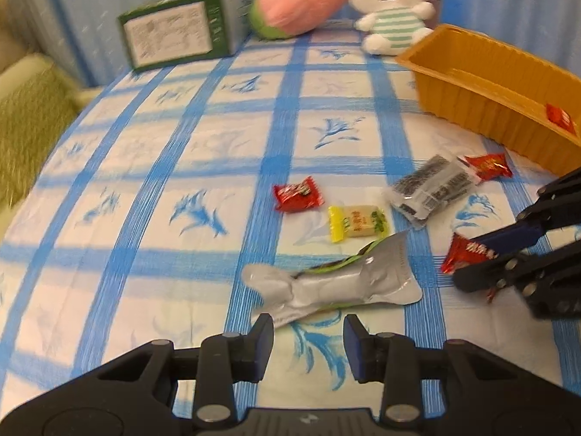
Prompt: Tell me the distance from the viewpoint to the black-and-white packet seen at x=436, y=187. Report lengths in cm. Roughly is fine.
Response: About 24cm from the camera.

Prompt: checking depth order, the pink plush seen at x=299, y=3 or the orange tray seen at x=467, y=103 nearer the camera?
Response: The orange tray is closer.

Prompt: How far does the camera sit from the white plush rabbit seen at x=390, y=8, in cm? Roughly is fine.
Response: Roughly 38cm from the viewpoint.

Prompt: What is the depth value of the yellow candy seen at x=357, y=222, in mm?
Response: Estimated at 235mm.

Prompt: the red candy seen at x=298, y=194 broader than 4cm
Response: No.

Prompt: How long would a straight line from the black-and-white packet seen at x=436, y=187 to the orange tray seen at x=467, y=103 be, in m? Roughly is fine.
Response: That's roughly 0.13m.

